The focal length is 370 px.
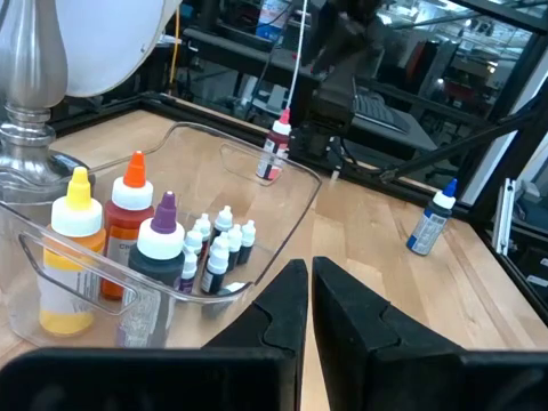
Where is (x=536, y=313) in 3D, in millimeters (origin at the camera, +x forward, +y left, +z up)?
(518, -375, -154)

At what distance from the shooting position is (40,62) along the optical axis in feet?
0.993

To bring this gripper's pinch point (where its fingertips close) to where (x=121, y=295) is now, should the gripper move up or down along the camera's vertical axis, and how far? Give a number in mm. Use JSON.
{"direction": "down", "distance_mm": 30}

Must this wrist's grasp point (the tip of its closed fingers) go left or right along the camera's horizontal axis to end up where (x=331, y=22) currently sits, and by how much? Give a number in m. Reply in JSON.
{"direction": "right", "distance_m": 0.066}

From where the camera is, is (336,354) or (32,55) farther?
(32,55)

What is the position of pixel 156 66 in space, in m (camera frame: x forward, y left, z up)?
(0.813, 0.256, 0.304)

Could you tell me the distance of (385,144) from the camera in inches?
36.32

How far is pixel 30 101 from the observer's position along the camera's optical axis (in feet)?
1.038

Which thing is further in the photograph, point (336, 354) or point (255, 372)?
point (336, 354)

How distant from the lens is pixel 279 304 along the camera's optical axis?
0.073 metres

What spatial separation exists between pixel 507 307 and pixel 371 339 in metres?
0.544

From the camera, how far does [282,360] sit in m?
0.034

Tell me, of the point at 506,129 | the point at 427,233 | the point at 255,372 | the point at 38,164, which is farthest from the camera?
the point at 506,129

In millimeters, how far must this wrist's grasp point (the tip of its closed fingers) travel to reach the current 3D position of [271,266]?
289

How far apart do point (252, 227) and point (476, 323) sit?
301 millimetres

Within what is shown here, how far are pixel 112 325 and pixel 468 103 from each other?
2.838 metres

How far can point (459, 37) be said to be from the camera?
2.403m

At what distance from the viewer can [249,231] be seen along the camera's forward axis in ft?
1.163

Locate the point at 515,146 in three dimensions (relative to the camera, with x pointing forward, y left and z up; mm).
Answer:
(701, -464, 113)

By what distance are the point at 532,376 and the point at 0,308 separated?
1.063 feet

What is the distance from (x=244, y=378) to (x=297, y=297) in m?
0.044

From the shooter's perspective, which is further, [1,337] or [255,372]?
[1,337]

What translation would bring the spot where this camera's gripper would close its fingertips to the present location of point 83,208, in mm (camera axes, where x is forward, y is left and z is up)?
(107, 122, 19)

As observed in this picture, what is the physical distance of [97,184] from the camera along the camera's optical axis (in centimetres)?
42.7

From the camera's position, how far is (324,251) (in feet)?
1.573

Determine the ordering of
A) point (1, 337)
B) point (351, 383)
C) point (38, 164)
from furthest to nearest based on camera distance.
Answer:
point (38, 164) → point (1, 337) → point (351, 383)

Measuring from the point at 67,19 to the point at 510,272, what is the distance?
27.16 inches
